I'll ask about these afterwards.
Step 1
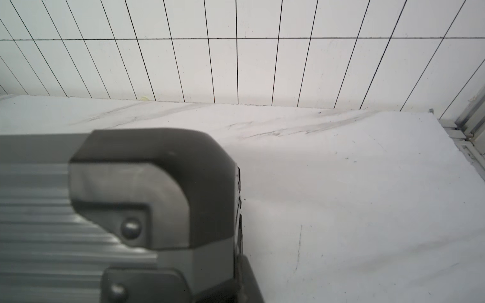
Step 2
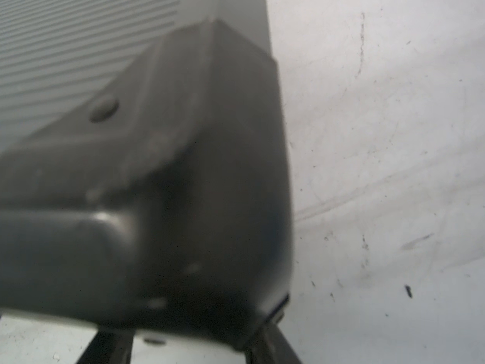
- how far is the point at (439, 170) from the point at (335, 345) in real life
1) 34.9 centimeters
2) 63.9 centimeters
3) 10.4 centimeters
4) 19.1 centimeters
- 3
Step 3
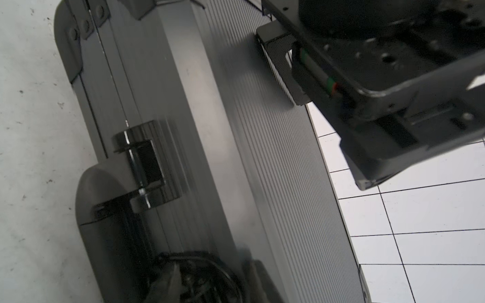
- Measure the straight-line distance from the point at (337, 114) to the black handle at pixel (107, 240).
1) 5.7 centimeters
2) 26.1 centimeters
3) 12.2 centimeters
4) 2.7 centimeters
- 3
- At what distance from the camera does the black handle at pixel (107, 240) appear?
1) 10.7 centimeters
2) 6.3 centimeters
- 1
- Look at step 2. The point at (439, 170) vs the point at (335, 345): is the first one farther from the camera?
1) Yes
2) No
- 1
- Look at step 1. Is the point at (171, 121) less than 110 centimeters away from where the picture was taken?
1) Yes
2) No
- 1
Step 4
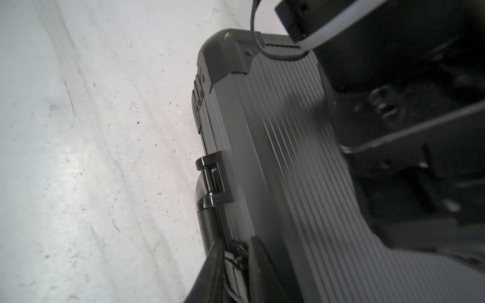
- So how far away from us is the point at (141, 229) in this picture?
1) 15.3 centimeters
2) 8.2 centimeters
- 1
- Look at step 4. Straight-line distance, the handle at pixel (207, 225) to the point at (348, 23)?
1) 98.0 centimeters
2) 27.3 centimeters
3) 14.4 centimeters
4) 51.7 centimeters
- 3
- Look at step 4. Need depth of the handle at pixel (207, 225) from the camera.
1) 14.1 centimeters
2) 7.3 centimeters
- 1
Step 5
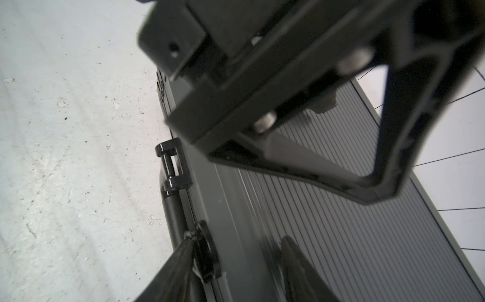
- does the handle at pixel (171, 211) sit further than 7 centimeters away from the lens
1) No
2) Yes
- 2
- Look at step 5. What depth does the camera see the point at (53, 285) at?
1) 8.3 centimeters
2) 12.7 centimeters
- 2
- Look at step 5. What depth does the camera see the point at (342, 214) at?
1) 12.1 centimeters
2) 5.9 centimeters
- 1
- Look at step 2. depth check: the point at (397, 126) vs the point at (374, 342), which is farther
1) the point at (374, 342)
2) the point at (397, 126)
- 2
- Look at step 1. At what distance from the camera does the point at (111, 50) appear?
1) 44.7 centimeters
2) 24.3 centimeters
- 1
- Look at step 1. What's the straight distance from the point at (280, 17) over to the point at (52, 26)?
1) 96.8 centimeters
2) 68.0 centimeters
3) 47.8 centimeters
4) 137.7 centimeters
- 3
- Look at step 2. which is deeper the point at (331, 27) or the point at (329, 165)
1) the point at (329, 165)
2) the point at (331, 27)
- 2
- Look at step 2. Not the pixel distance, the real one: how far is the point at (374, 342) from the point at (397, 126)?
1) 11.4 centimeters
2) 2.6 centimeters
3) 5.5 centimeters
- 1
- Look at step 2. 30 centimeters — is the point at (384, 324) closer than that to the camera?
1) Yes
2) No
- 1
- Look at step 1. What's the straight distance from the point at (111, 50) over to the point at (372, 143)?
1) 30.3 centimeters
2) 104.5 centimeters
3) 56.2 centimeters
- 3
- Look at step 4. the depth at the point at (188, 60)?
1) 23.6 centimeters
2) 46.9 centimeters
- 1
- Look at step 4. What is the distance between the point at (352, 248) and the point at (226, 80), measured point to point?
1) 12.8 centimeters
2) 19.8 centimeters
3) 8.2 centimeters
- 1
